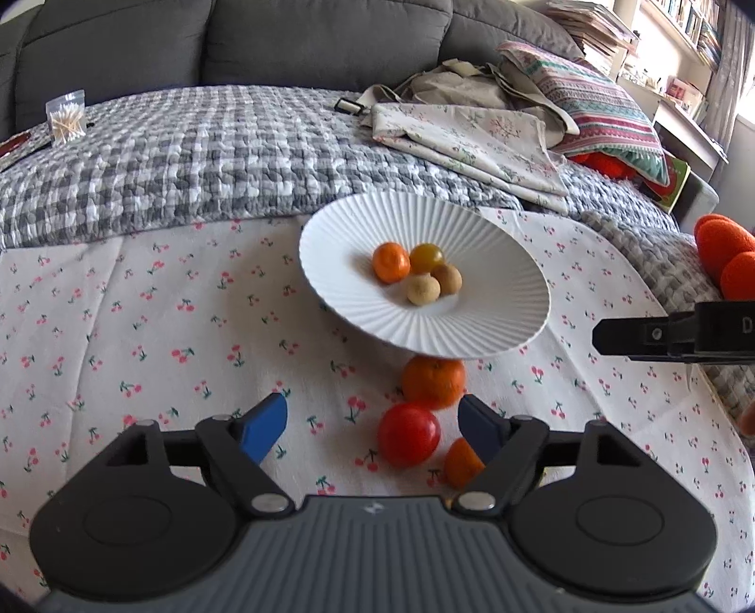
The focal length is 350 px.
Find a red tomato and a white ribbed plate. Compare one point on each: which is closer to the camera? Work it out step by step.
Red tomato: pixel (407, 431), depth: about 19.1 cm
White ribbed plate: pixel (501, 305), depth: about 28.5 cm
Compare the depths: 19.1 < 28.5
Answer: red tomato
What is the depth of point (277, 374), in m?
0.227
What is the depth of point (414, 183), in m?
0.391
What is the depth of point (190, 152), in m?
0.321
